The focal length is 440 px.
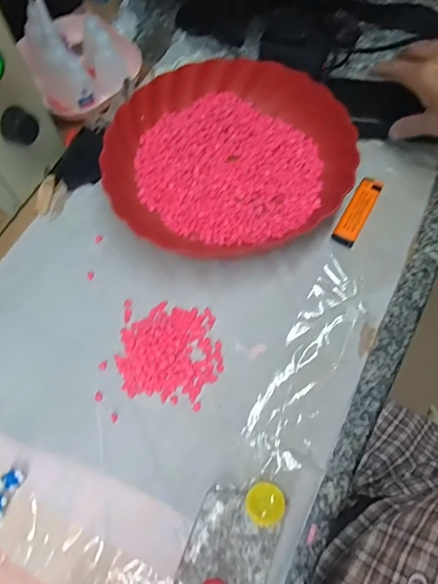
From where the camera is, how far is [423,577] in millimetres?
239

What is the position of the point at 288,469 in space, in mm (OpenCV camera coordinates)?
(57, 144, 355)

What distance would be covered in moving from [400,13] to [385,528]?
60.2 centimetres

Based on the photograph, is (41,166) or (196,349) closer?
(196,349)

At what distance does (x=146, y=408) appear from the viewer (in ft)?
1.238

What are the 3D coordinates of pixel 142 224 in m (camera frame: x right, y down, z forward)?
(-0.071, -0.063, 0.412)

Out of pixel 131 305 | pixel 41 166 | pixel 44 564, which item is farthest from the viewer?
pixel 41 166

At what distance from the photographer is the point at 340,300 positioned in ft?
1.350

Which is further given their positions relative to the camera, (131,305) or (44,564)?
(131,305)

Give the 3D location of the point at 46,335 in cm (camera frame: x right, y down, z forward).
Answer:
(-16.2, 4.1, 41.3)

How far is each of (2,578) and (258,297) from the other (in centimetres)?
30.1

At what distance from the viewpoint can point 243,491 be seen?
345 millimetres

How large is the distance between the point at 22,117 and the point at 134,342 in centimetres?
22.8

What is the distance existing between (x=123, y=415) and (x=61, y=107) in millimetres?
362

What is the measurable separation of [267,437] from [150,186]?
0.276 meters

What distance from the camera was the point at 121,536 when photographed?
1.105ft

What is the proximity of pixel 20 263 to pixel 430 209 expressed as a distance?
1.409ft

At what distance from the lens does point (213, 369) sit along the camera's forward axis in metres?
0.389

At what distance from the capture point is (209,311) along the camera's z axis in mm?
412

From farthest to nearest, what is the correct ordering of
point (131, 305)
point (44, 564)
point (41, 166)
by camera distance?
point (41, 166), point (131, 305), point (44, 564)

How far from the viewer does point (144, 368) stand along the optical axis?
0.387 m

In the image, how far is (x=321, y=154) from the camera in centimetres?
46.4

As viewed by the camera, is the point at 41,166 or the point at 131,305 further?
the point at 41,166
